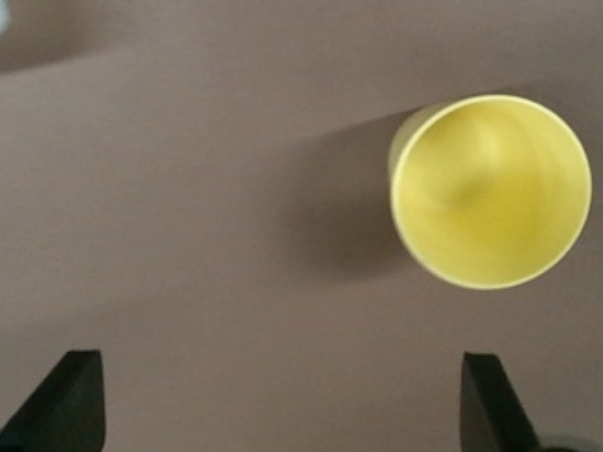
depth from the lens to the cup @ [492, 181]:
356mm
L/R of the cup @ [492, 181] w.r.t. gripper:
Right
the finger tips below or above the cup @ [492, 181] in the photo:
Below
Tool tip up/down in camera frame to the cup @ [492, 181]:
Up
